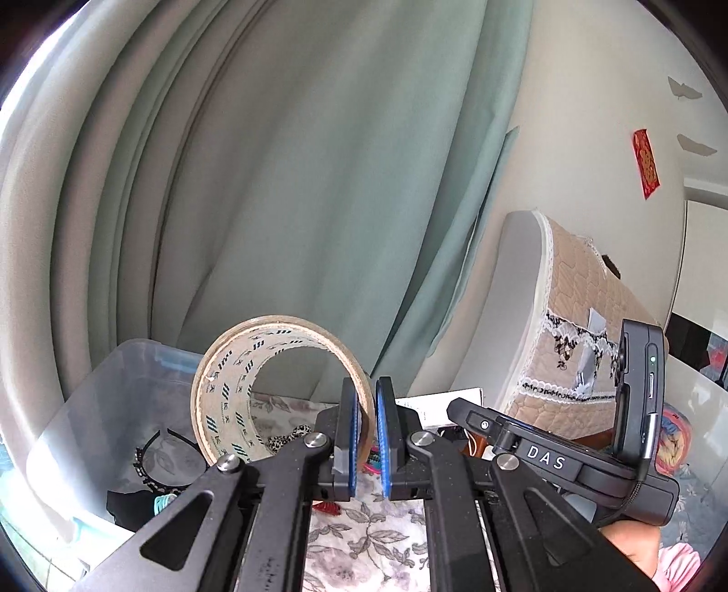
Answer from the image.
Camera-to-surface at (296, 366) range in m? No need to be exact. Return JSON. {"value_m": 0.55}
At what distance from the camera does the surface at (499, 355) appear in m? No need to be exact. Return JSON. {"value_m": 0.51}
How far is the surface at (453, 192) from where the picture was taken in m? No need to be exact. Return JSON. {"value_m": 0.47}
Depth to the surface at (566, 159), please. I need it in m. No need to be exact. Return JSON. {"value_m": 0.51}
How far back from the lens is the surface at (175, 362) in m? No need to be exact. Return JSON. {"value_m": 0.34}
quick check: the surface at (585, 184) or the surface at (264, 186) closer to cam? Return JSON. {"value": "surface at (264, 186)"}
